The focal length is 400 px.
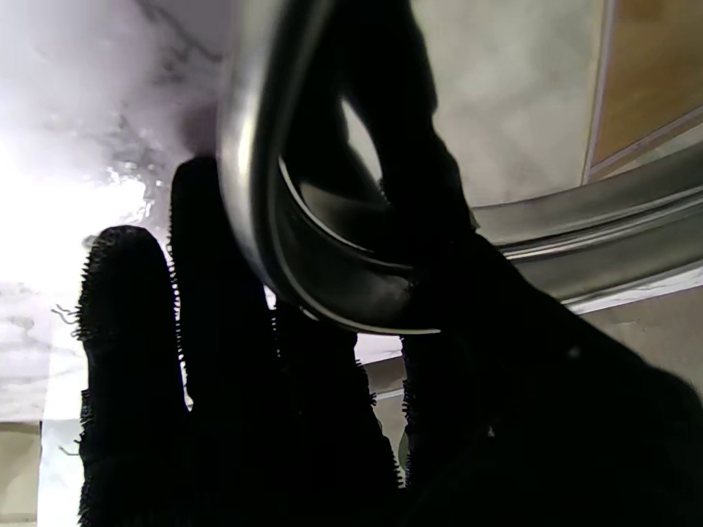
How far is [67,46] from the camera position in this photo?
0.067 metres

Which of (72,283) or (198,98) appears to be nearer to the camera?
(198,98)

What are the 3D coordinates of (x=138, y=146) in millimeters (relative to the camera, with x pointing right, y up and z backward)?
(-48, 27, -91)

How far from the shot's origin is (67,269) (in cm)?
13.6

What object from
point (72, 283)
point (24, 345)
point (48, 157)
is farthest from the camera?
point (24, 345)

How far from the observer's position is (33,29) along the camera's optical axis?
0.208ft

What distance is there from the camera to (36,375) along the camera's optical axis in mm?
255

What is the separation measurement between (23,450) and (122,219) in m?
0.988

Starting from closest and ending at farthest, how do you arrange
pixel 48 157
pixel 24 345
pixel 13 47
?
pixel 13 47, pixel 48 157, pixel 24 345

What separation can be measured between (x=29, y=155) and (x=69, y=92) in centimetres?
2.3

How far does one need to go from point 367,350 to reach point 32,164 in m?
0.310

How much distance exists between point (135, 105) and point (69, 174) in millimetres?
30

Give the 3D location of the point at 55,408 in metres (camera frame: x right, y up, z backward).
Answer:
(-0.280, -0.138, -0.373)

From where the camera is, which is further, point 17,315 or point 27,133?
point 17,315

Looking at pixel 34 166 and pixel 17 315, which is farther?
pixel 17 315

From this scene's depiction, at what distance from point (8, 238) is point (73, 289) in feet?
0.135

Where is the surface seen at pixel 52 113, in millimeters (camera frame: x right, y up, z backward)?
(-59, 30, -79)

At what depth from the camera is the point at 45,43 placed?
6.6 centimetres

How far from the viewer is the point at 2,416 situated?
0.365 meters

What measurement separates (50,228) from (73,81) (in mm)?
57

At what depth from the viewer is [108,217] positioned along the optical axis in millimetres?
113

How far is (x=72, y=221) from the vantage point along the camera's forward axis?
11.2cm

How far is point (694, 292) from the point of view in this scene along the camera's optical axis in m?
0.594
